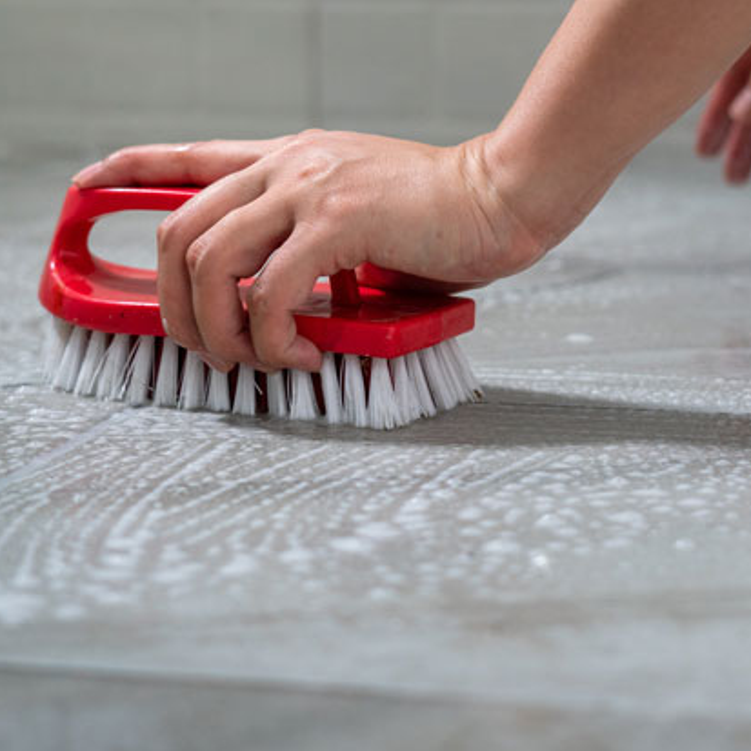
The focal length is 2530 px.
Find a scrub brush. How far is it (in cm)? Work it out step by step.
Pixel: (159, 370)
Edge pixels: (39, 297), (479, 388)
Size in pixels = sqrt((479 - 39)^2 + (388 - 297)^2) = 449 px
Physical size: about 15.0 cm
Depth = focal length * physical size / size in pixels = 2530 * 15.0 / 449 = 84.5 cm
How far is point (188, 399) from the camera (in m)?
0.849
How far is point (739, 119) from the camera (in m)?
1.125
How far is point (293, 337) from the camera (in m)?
0.805
